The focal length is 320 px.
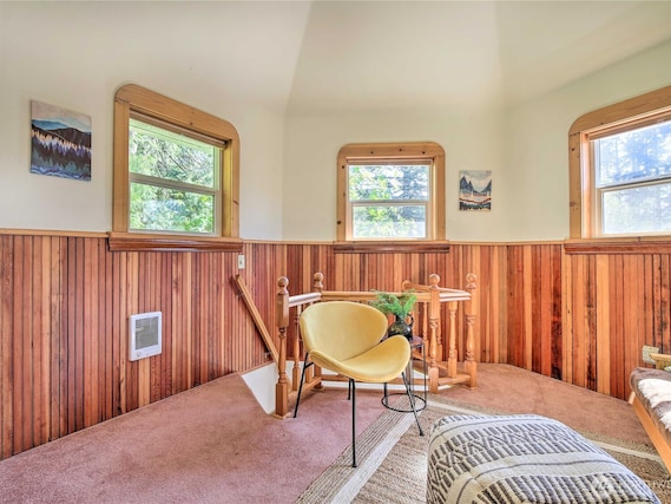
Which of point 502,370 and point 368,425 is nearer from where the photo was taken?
point 368,425

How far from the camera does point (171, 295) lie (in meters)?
2.42

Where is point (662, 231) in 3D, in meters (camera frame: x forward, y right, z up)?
(2.44, 2.35, 0.14)

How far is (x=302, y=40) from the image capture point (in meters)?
2.75

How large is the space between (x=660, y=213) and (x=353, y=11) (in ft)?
8.91

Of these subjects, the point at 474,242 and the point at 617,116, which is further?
the point at 474,242

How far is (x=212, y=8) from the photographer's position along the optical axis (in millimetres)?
2238

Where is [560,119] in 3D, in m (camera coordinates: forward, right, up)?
(2.95, 1.98, 1.17)

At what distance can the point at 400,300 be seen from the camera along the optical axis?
2.35 m

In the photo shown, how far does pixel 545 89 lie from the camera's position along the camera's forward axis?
300 cm

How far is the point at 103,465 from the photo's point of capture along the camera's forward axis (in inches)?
61.7

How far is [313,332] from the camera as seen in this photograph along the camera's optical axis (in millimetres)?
2107

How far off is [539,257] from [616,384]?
1.11 meters

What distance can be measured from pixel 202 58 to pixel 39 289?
77.6 inches

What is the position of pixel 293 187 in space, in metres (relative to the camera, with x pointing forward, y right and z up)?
(3.45, -0.46, 0.69)

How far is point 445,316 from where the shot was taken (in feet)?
11.0

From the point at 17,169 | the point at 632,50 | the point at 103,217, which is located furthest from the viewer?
the point at 632,50

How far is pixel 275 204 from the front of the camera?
133 inches

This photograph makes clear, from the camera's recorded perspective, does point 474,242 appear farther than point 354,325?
Yes

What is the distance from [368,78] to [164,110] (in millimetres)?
1808

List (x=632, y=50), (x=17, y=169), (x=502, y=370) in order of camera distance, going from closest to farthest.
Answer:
(x=17, y=169), (x=632, y=50), (x=502, y=370)

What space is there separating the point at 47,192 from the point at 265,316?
6.66 feet

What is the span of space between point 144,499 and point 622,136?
152 inches
